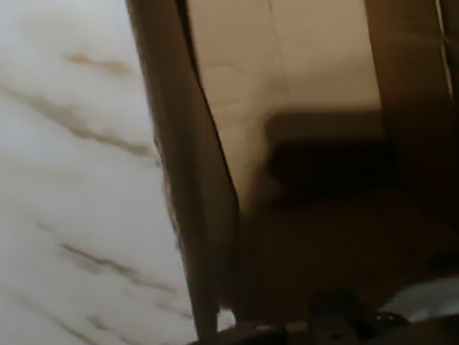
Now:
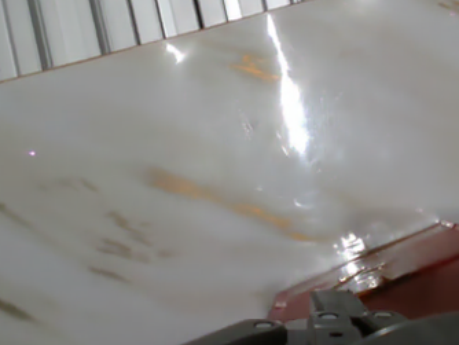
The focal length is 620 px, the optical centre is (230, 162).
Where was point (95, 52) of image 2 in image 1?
out of view
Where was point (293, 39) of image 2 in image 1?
out of view
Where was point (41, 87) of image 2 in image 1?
out of view
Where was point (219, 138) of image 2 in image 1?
out of view
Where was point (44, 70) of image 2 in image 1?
out of view
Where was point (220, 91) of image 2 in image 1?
out of view
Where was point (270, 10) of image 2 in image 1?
out of view
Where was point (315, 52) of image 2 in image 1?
out of view
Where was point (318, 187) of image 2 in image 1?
out of view
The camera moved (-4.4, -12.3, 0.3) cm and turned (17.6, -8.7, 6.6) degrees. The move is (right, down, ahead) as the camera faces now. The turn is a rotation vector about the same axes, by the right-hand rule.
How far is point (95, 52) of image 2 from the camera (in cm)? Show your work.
Same point in image 1: out of view, so can't triangulate
Depth by eye ~ 43.7 cm
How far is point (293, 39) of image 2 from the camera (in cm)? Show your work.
Same point in image 1: out of view, so can't triangulate
Depth by eye ~ 41.6 cm
